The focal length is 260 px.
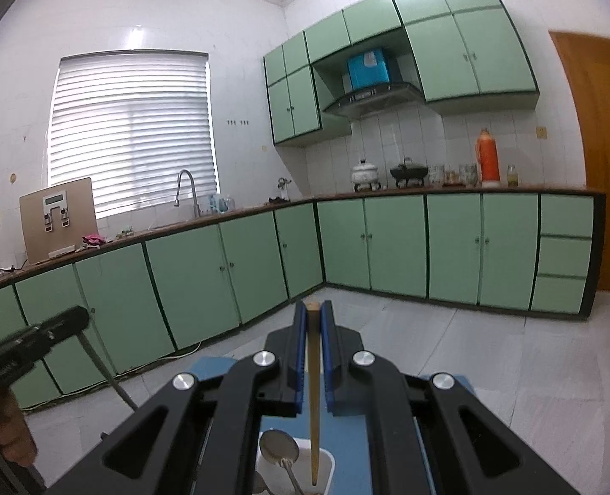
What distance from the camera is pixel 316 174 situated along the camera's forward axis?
2.699m

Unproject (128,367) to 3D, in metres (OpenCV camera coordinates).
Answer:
(-1.035, 0.703, 1.129)

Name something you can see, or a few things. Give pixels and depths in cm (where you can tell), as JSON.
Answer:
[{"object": "wooden chopstick", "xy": [314, 412]}, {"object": "metal spoon", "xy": [279, 448], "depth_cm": 18.3}]

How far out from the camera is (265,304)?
5.922 feet

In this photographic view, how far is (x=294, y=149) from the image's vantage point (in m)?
2.609

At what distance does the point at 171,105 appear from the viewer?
1.674 meters

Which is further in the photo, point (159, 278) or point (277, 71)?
point (277, 71)

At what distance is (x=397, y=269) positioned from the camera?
1.729 metres

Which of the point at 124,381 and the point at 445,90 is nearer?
the point at 124,381

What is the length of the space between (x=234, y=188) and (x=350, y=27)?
1.699 meters

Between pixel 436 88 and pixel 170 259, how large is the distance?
6.238 feet

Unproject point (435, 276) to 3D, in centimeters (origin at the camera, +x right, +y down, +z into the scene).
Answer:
(84.5, 19.4, 152.5)

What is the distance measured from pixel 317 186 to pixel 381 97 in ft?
4.283

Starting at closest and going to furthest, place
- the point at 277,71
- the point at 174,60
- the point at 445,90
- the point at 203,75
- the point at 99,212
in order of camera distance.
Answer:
1. the point at 445,90
2. the point at 99,212
3. the point at 174,60
4. the point at 203,75
5. the point at 277,71

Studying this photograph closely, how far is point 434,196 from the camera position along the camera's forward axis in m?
1.403

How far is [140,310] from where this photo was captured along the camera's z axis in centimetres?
120.4

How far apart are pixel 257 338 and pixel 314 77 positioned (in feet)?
6.909

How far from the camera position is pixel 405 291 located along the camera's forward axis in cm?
172.3
